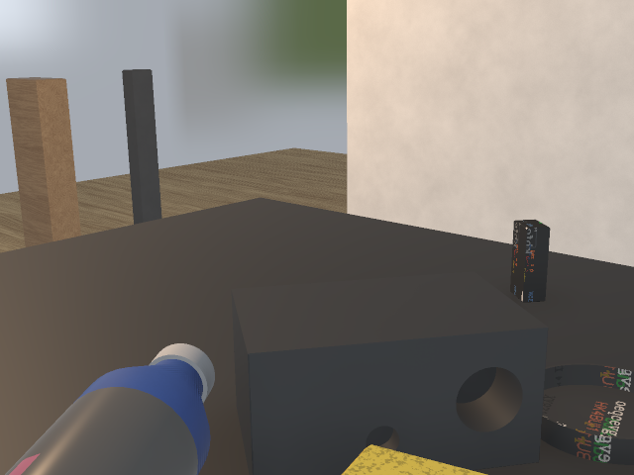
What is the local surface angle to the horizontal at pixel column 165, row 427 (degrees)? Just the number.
47
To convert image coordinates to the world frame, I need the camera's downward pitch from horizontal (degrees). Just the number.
15
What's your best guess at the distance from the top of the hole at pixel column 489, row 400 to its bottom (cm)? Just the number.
3
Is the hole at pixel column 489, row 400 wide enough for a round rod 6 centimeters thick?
nope
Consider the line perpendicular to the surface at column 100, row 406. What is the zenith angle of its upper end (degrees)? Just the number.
3
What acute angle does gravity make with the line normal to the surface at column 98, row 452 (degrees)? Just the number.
19
